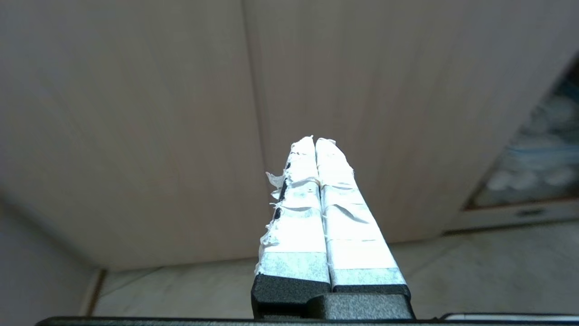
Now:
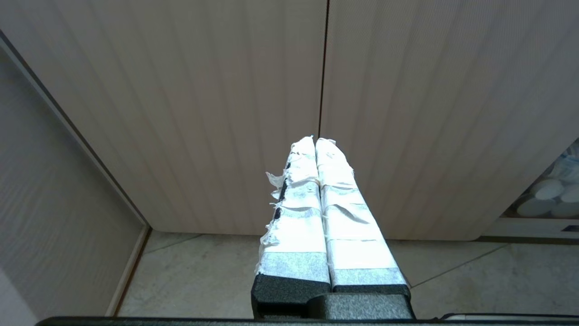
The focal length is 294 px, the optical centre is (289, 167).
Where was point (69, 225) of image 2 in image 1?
out of view
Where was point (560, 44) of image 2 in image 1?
[488, 48]
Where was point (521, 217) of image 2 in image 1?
[479, 207]
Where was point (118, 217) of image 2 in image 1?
[62, 263]
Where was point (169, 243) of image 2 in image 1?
[128, 280]
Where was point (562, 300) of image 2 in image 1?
[523, 283]
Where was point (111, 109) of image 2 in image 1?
[26, 152]
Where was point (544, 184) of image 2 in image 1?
[495, 175]
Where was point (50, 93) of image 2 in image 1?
out of view
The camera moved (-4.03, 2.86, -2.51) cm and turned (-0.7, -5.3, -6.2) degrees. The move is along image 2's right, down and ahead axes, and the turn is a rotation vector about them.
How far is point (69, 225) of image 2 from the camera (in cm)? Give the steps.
Match in image 1: out of view, so can't triangulate
Depth ≈ 57.1 cm
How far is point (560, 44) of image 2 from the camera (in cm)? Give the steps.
Match in image 1: (488, 48)
Lens distortion: small
Corrected for the turn = (488, 48) rotated by (0.7, 5.3, 6.2) degrees = (545, 60)
Parallax in y = 60 - 44 = 16 px
Pixels from centre = 60 - 167 = -107 px
Depth = (focal length * move down - pixels from centre * move ahead) / parallax = (294 * 2.86 - (-107) * (-2.51)) / 16 = (840.84 - 268.57) / 16 = 572.27 / 16 = 35.8 cm
